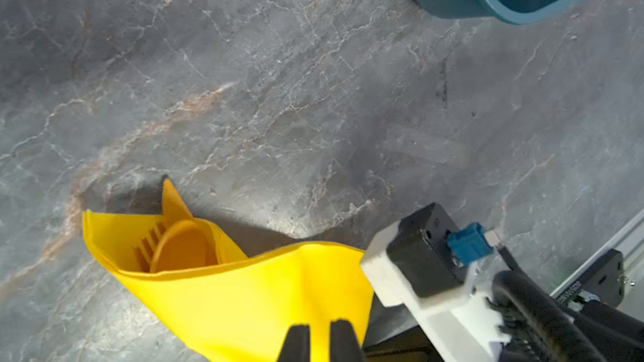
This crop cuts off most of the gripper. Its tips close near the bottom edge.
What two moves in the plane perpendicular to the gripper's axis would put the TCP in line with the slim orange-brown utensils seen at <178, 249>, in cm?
7.0 cm left / 4.6 cm down
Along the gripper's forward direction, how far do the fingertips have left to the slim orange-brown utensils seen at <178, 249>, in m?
0.086 m
